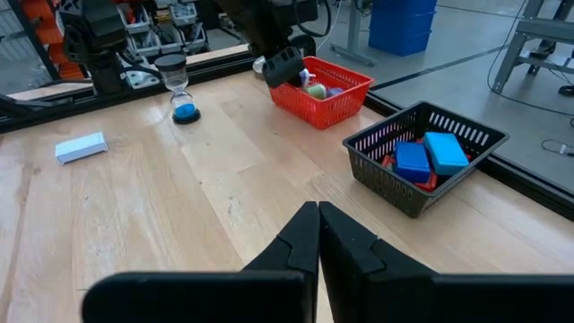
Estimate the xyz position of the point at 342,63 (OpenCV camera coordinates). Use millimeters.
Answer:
(541, -1000, 2903)

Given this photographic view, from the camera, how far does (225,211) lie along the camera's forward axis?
0.322 meters

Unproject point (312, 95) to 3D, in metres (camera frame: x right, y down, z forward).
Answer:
(0.039, -0.108, 0.464)

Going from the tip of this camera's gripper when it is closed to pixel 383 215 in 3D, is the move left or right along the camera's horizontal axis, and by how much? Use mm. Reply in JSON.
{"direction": "right", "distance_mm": 91}

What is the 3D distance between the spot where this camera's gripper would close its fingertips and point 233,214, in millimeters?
224

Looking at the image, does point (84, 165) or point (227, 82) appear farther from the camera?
point (227, 82)

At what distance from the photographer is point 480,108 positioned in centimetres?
212.1

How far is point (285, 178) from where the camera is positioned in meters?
0.360

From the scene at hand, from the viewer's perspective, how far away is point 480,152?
34.4 cm

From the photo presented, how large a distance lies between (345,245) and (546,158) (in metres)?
2.148

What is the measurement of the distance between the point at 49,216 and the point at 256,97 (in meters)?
0.351

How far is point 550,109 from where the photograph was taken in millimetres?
2060

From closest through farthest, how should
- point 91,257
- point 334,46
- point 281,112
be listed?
1. point 91,257
2. point 281,112
3. point 334,46

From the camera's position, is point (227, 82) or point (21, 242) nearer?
point (21, 242)

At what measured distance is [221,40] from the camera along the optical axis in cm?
337.6

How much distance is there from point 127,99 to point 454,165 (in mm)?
551

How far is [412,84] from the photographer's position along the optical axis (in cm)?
248.5

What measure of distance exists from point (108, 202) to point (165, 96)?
28.1 centimetres

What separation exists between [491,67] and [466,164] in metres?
3.036

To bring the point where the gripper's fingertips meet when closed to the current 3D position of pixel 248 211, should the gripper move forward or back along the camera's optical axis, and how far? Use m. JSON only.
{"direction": "forward", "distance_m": 0.212}

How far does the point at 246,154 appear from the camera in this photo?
1.323ft

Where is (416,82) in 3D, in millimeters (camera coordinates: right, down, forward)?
(1109, -692, 2497)

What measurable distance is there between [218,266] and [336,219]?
0.699ft

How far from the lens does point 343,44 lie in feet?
10.677

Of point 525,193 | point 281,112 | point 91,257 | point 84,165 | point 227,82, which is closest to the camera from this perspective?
point 91,257

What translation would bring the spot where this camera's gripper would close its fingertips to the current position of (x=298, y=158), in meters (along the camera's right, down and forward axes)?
(0.003, -0.025, 0.282)
